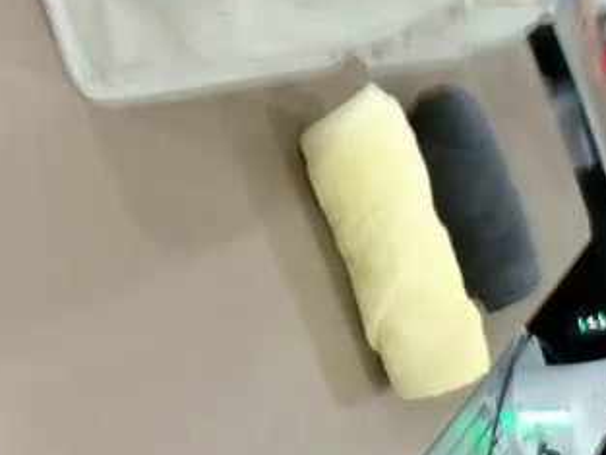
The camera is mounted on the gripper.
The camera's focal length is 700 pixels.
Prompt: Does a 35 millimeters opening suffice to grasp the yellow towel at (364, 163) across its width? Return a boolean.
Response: False

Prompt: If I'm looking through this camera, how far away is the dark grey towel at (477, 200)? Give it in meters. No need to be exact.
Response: About 0.61 meters

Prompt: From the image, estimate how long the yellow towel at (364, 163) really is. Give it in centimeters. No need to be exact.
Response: About 21 centimeters

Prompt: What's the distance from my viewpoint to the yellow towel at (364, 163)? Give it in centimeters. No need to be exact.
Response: About 47 centimeters

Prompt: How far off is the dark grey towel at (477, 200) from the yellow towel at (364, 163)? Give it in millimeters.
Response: About 169 millimeters

